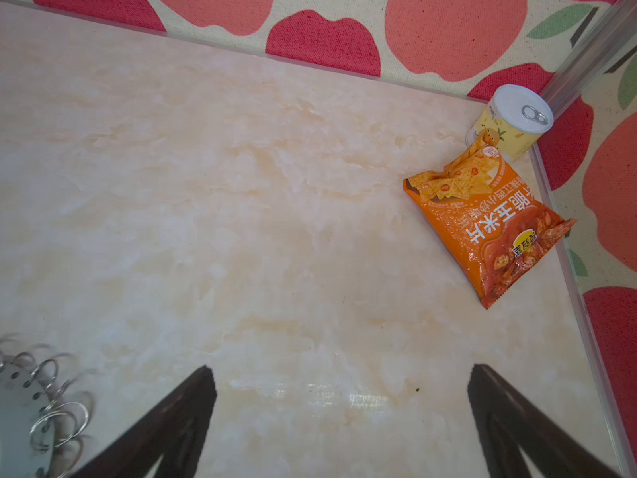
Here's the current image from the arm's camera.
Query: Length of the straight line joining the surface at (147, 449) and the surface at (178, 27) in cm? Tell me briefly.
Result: The surface at (147, 449) and the surface at (178, 27) are 52 centimetres apart.
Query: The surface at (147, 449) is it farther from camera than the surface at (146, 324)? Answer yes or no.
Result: no
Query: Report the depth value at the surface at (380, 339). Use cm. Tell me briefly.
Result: The surface at (380, 339) appears at a camera distance of 24 centimetres.
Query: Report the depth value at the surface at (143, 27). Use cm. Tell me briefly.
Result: From where the picture was taken, the surface at (143, 27) is about 42 centimetres away.
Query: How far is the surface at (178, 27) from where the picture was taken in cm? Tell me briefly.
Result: Seen from the camera, the surface at (178, 27) lies at a depth of 42 centimetres.
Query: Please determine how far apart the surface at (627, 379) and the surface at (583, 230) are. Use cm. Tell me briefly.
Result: distance from the surface at (627, 379) to the surface at (583, 230) is roughly 17 centimetres
